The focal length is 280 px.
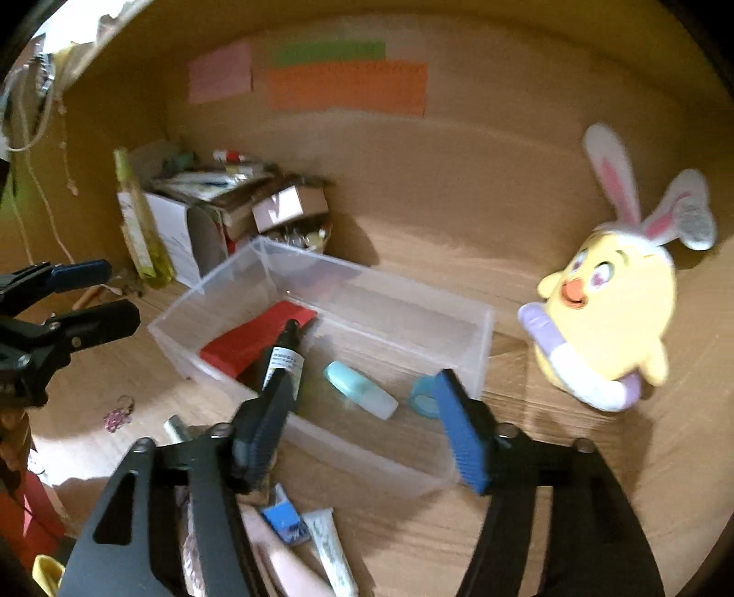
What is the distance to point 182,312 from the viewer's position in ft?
0.726

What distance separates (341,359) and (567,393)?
0.252 meters

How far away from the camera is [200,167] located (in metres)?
0.382

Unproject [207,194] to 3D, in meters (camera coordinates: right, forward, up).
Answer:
(-0.178, 0.275, 0.129)

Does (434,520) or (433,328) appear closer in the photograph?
(434,520)

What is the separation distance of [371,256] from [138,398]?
347 mm

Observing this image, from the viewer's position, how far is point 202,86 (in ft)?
0.973

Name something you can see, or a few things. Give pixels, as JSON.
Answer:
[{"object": "clear plastic bin", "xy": [477, 354]}]

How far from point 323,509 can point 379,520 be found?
0.042 metres

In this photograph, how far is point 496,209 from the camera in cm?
28.9

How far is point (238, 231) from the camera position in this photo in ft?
1.092

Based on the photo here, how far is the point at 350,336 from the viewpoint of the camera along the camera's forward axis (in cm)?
30.0

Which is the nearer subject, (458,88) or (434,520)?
(434,520)

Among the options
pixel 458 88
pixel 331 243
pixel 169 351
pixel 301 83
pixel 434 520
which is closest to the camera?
pixel 434 520

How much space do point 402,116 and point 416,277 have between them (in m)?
0.213

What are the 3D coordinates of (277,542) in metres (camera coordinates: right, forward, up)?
(-0.057, 0.137, -0.160)

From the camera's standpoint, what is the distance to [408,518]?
0.165 metres

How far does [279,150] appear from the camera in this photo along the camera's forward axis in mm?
340
